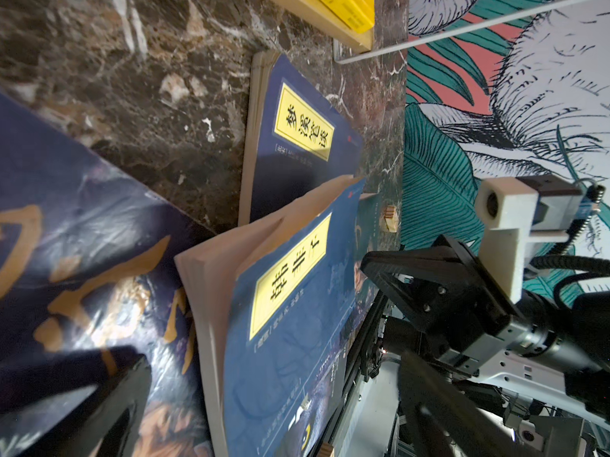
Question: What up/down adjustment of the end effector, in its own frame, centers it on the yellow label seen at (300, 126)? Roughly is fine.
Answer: The up/down offset of the yellow label seen at (300, 126) from the tool axis, in the gripper's frame, is 6 centimeters up.

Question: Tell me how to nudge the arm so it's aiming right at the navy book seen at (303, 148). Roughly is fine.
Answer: About 3 centimeters to the right and 4 centimeters up.

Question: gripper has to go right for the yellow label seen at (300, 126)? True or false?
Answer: True.

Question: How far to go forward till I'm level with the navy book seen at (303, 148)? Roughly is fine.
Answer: I'd say 15 centimeters.

